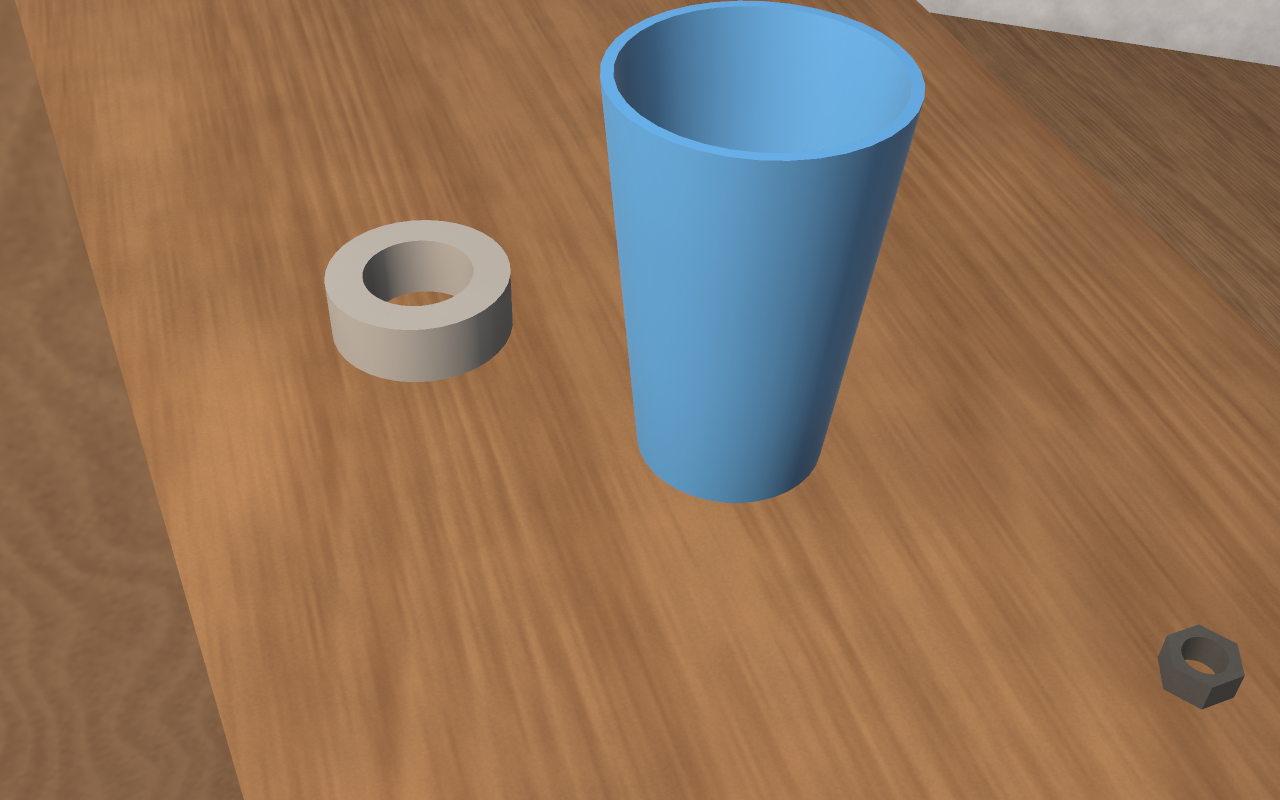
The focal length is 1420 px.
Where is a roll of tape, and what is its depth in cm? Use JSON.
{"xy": [426, 329], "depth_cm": 39.2}
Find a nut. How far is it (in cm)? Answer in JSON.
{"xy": [1205, 653], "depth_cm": 33.3}
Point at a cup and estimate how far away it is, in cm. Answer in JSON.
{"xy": [749, 227], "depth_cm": 30.2}
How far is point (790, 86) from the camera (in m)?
0.351
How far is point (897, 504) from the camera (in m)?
0.372
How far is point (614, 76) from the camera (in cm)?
31.7
